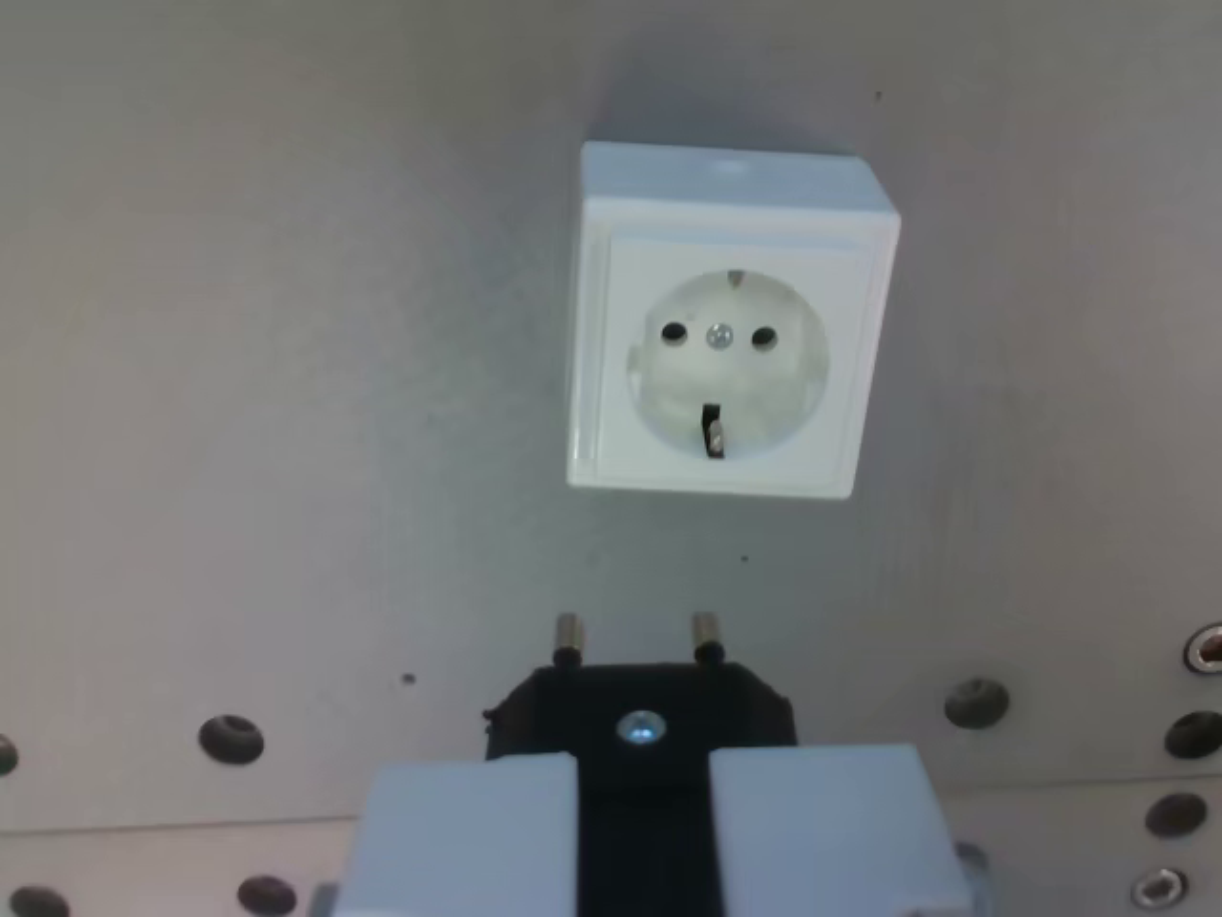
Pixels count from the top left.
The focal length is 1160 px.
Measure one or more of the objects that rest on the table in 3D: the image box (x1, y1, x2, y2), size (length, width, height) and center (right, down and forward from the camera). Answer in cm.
1. white power socket: [567, 141, 899, 499], [6.1, 5.9, 5.3], [2.2, -3.1, 24.7] cm

